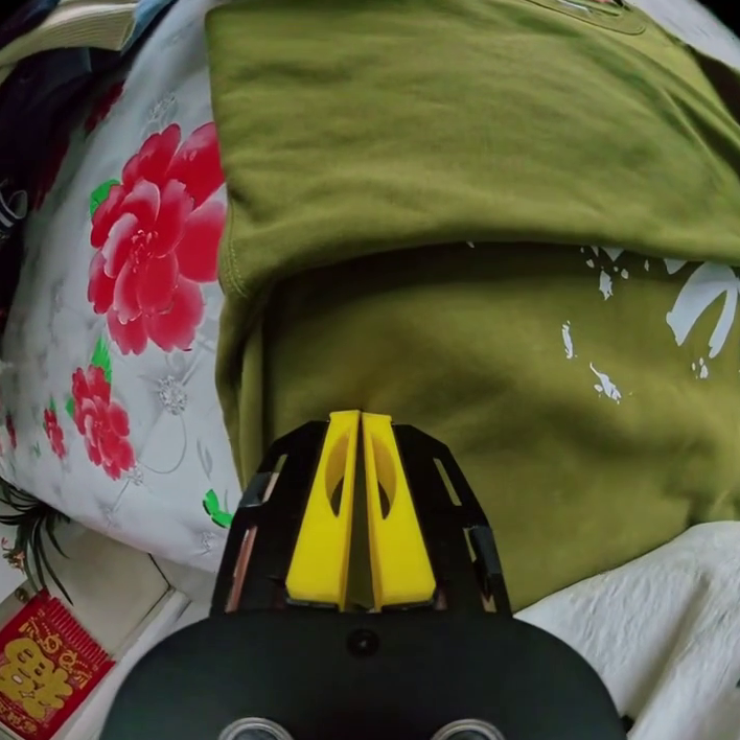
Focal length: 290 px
From the camera, how far is the spot @ x=146, y=364?
8.2 in
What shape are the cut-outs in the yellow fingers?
Curved, like half ovals
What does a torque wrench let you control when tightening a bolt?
How much torque is applied
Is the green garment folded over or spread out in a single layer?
The green garment is folded over on itself.
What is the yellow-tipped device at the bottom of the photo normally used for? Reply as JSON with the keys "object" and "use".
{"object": "gripper", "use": "grasping and holding things"}
